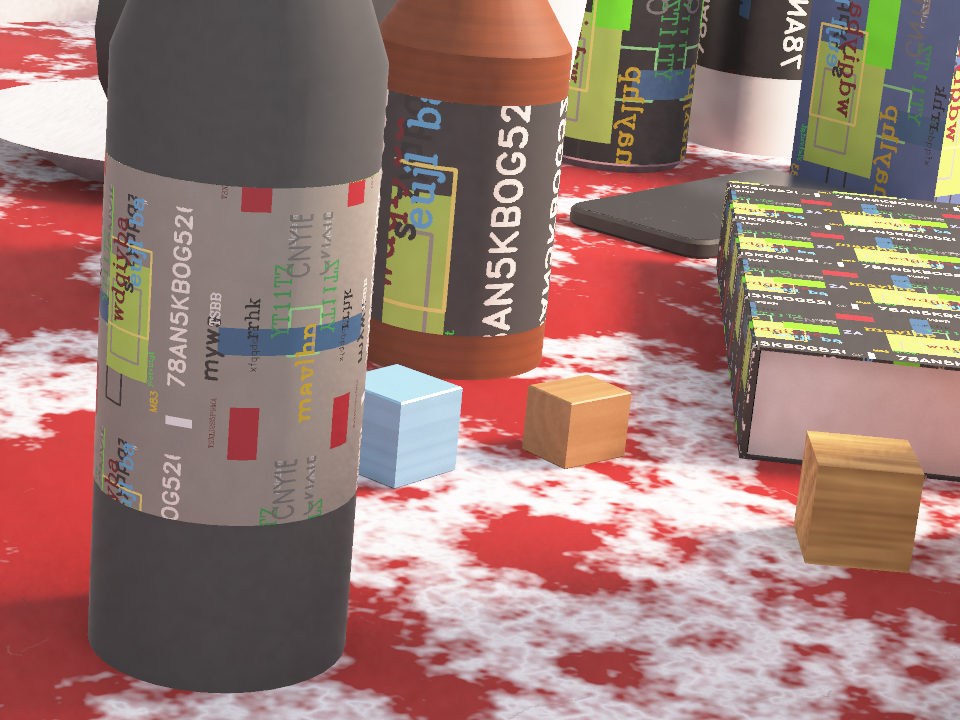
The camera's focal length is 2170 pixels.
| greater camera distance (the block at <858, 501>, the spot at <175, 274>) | the block at <858, 501> |
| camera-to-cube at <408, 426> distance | 23.9 inches |
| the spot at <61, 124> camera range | 39.3 inches |
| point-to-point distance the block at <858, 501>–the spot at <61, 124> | 21.0 inches |
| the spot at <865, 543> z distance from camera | 22.9 inches |
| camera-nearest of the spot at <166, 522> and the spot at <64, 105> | the spot at <166, 522> |
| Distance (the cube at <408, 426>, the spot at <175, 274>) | 6.5 inches |
